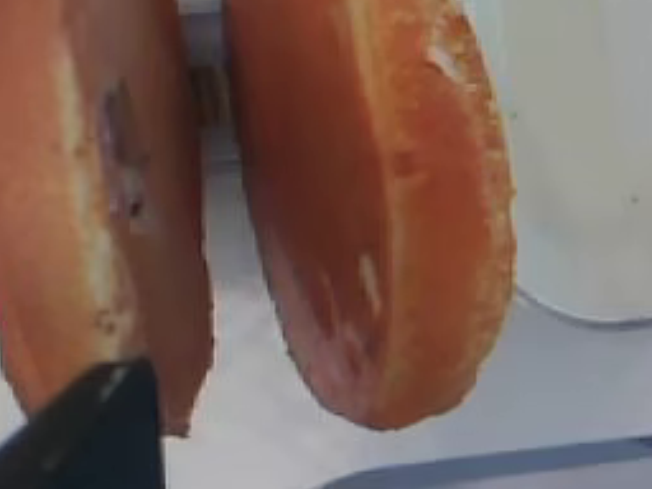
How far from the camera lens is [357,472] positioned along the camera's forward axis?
0.953 ft

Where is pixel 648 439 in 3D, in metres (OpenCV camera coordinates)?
(0.076, 0.046, 0.295)

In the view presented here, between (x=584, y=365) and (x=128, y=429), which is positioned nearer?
(x=128, y=429)

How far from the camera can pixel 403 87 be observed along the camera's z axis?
16.4 cm

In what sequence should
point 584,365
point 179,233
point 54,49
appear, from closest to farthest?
point 54,49 → point 179,233 → point 584,365

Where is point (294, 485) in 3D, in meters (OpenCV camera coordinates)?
(-0.007, 0.054, 0.290)

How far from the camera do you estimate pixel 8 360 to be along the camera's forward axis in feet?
0.577

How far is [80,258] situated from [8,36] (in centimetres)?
3.0

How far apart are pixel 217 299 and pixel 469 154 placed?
121 millimetres

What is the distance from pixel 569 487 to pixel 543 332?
0.243 m

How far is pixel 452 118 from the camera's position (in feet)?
0.539

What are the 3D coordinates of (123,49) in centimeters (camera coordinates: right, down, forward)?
(-3.1, -3.0, 19.1)

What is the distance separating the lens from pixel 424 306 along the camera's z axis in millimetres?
172

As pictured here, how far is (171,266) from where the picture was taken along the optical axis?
0.654 feet

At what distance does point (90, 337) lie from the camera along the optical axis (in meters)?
0.171

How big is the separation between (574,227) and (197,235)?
8.6 centimetres

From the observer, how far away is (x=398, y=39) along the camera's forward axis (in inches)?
6.51

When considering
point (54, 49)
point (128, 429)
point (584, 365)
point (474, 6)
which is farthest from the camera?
point (584, 365)

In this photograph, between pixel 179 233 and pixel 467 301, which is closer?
pixel 467 301

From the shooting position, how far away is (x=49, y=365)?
0.568ft

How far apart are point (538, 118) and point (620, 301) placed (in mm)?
45

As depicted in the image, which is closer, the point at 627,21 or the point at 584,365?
the point at 627,21
